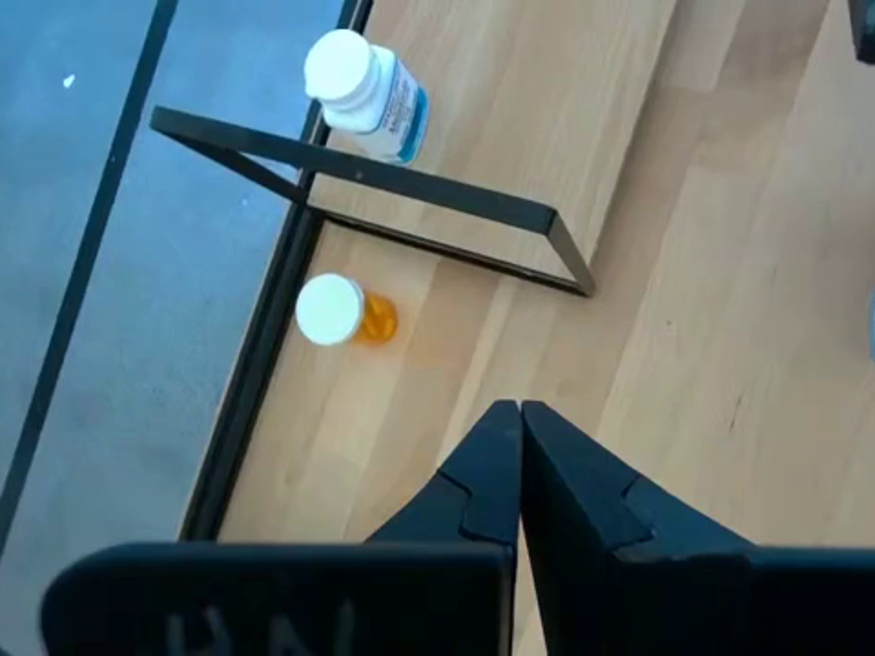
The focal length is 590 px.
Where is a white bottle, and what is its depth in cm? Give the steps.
Location: (367, 90)
Edge pixels: (342, 130), (396, 57)
Apparent size = sqrt((396 - 342)^2 + (130 - 57)^2) = 91 px
Actual size: about 5.0 cm
Distance from the camera = focal length * actual size / apparent size = 590 * 5.0 / 91 = 32.4 cm
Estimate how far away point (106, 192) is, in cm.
156.9
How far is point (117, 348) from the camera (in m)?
1.496
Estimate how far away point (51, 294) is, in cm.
159.5
